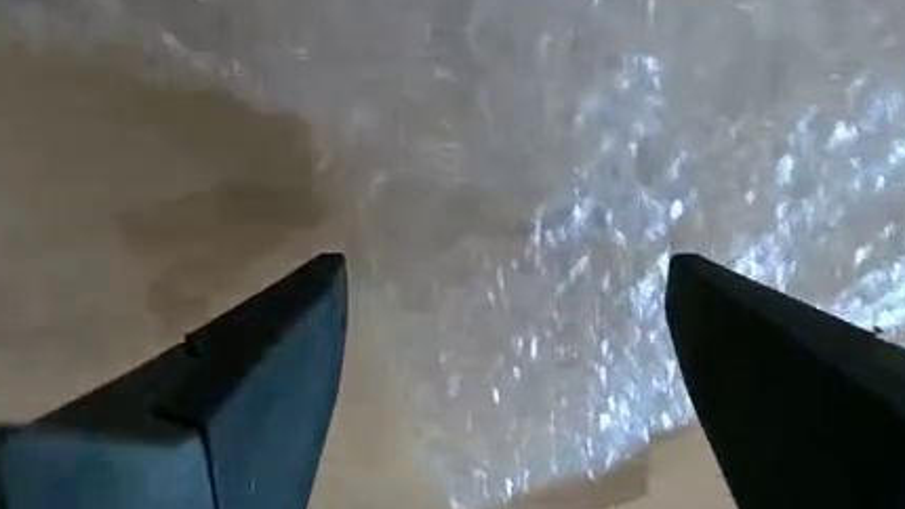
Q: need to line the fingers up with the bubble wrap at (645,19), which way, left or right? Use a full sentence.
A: For alignment with the bubble wrap at (645,19), the direction of travel is right.
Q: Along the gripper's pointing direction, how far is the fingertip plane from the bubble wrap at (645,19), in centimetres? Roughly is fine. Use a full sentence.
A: Looking down the gripper's axis, the fingertips are behind the bubble wrap at (645,19) by 2 centimetres.
